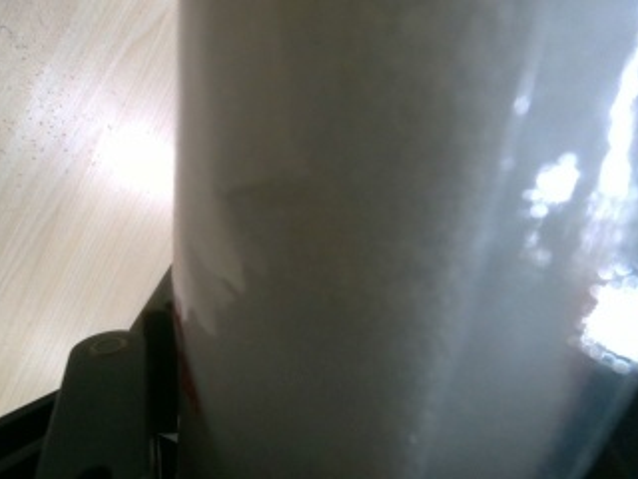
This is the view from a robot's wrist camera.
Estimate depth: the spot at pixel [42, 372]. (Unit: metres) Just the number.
0.321

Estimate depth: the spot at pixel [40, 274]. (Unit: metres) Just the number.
0.262

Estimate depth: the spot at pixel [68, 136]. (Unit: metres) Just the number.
0.232

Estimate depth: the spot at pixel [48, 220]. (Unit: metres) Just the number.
0.247

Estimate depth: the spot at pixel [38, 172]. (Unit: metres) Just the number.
0.220

